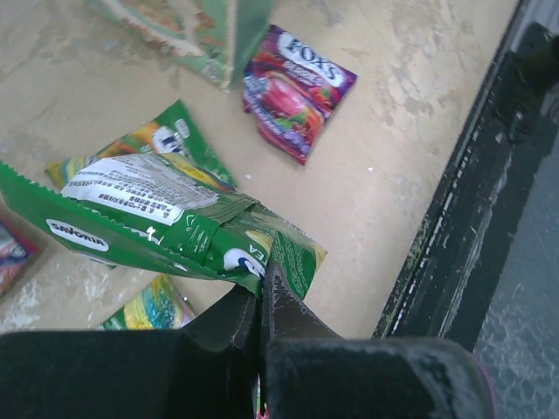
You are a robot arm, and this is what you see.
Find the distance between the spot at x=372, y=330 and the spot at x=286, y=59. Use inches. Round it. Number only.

14

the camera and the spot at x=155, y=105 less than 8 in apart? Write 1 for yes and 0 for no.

0

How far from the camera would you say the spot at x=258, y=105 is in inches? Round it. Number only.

16

